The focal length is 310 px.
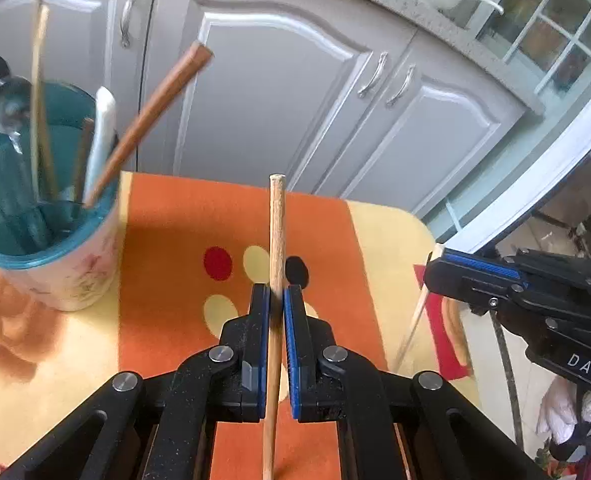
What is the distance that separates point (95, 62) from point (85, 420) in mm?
572

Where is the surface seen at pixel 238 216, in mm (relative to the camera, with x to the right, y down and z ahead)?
(-61, -25, 324)

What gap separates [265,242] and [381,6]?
43.0 cm

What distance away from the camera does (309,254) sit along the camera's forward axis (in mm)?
335

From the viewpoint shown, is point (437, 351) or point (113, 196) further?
point (437, 351)

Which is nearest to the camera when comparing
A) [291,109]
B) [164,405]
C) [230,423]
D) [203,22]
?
[164,405]

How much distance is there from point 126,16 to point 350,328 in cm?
53.8

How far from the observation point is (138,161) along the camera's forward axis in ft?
2.041

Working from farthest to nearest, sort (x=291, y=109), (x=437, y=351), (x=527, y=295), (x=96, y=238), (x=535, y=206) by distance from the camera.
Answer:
(x=535, y=206)
(x=291, y=109)
(x=437, y=351)
(x=96, y=238)
(x=527, y=295)

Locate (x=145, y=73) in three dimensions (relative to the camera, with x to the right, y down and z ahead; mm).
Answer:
(-263, -293, 442)

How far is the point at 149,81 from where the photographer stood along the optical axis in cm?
45.8

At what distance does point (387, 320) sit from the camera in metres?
0.330

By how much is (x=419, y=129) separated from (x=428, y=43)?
22.7cm

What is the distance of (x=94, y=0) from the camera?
0.960 feet

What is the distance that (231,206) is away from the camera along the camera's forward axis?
12.89 inches

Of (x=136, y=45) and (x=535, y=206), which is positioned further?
(x=535, y=206)

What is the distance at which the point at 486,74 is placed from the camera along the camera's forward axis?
0.515 meters

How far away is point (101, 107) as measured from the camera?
0.429ft

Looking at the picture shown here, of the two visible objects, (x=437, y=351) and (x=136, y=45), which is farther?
(x=136, y=45)

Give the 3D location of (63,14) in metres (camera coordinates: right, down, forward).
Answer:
(-0.370, -0.363, 0.289)

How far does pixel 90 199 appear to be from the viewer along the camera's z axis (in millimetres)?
148

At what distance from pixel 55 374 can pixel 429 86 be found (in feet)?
2.429

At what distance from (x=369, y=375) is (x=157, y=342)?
0.678ft
